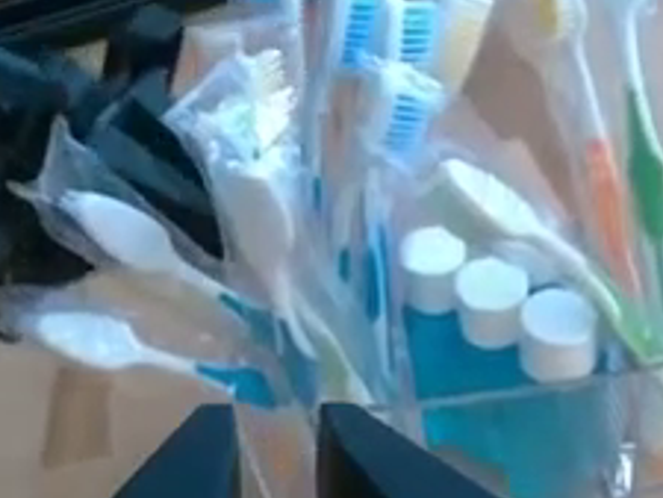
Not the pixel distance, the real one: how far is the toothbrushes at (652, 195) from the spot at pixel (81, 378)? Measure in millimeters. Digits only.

260

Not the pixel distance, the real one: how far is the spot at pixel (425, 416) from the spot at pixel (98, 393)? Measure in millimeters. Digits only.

175

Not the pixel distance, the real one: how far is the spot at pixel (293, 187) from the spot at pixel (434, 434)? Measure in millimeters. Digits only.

123

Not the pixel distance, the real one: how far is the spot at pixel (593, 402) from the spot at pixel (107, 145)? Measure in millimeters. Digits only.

174

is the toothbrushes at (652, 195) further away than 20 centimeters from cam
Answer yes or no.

yes

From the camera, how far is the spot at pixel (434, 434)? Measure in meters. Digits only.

0.324

